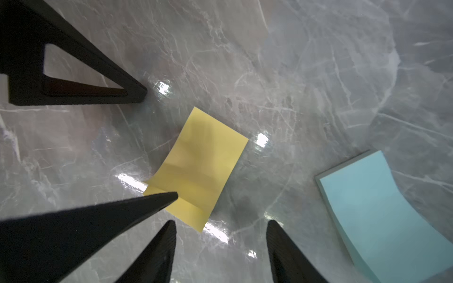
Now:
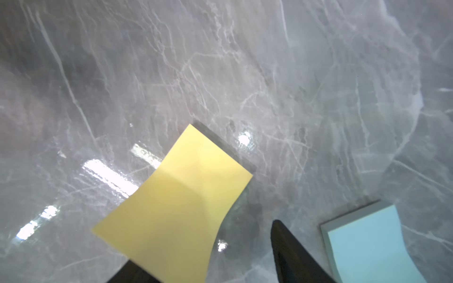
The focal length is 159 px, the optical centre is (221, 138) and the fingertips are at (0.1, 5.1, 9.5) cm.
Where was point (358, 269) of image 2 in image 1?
[353, 210]
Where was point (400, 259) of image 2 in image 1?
[394, 200]
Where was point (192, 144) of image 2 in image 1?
[199, 119]
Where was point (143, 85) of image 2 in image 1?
[159, 81]
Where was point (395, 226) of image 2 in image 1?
[384, 170]
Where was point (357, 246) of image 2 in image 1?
[349, 190]
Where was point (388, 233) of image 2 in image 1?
[378, 176]
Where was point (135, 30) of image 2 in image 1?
[150, 42]
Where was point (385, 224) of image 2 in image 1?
[374, 168]
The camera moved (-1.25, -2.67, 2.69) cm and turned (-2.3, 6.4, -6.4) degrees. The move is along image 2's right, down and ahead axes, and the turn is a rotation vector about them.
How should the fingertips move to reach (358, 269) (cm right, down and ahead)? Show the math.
Match in image 1: (353, 210)
Lens distortion: small
With the camera's turn undone = (353, 210) rotated by (2.3, -6.4, 6.4) degrees = (316, 209)
Disparity in y = 209 - 269 = -60 px
Pixels from centre = 209 - 138 = 71 px
Depth = (focal length × move down - pixels from centre × move ahead) / disparity = (159 × (-2.67) - 71 × 2.69) / (-60) = (-424.53 - 190.99) / (-60) = -615.52 / (-60) = 10.3 cm
Right of the camera ≈ 8.9 cm
Down from the camera ≈ 8.0 cm
From the fingertips = (right, down, depth) - fingertips = (8.9, 8.0, 10.3) - (0.1, 5.1, 9.5) = (8.8, 2.9, 0.8) cm
Between the fingers? no
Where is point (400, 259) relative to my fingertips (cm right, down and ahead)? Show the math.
Match in image 1: (394, 200)
Lens distortion: small
With the camera's turn undone = (394, 200) rotated by (2.3, -6.4, 6.4) degrees = (351, 203)
Disparity in y = 203 - 259 = -56 px
Pixels from centre = 203 - 138 = 65 px
Depth = (focal length × move down - pixels from centre × move ahead) / disparity = (159 × (-2.67) - 65 × 2.69) / (-56) = (-424.53 - 174.85) / (-56) = -599.38 / (-56) = 10.7 cm
Right of the camera ≈ 12.0 cm
Down from the camera ≈ 7.6 cm
From the fingertips = (right, down, depth) - fingertips = (12.0, 7.6, 10.7) - (0.1, 5.1, 9.5) = (11.9, 2.5, 1.2) cm
Between the fingers? no
